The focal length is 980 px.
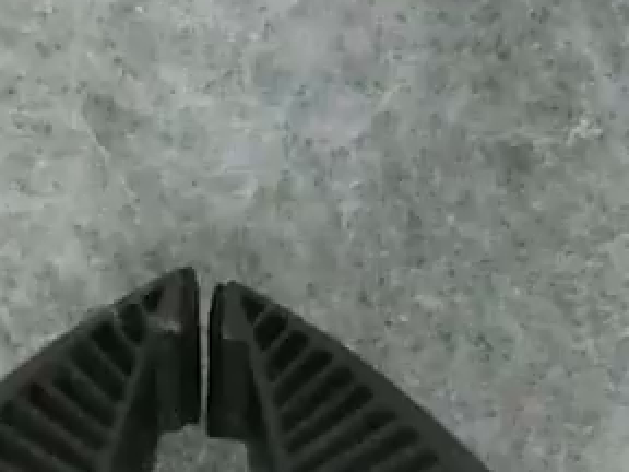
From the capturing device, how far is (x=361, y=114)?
0.14 m

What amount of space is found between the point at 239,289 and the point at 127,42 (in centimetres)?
3.8

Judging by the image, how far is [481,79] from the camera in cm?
14.3

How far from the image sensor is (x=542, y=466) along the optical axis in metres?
0.15

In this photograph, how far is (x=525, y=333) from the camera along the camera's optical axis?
146 mm

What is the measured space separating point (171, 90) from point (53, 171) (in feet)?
0.06

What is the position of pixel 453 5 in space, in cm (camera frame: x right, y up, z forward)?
(2.0, 3.4, 14.2)

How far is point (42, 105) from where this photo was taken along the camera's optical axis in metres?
0.13

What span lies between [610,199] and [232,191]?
0.185ft

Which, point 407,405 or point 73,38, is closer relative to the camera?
point 407,405

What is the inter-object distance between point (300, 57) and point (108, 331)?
4.8cm

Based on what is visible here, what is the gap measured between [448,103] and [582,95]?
0.82 inches

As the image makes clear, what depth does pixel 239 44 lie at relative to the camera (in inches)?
5.34

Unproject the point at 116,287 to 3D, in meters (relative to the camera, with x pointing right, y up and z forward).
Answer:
(-0.027, -0.007, 0.133)

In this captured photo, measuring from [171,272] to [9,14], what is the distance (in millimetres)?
41

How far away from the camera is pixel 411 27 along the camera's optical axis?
0.462ft

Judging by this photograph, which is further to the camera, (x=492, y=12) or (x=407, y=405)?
(x=492, y=12)

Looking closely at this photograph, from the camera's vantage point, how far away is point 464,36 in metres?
0.14

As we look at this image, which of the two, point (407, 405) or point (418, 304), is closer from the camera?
point (407, 405)

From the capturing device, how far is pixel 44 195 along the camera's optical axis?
0.13 m

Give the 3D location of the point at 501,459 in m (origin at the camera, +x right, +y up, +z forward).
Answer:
(0.027, -0.032, 0.146)
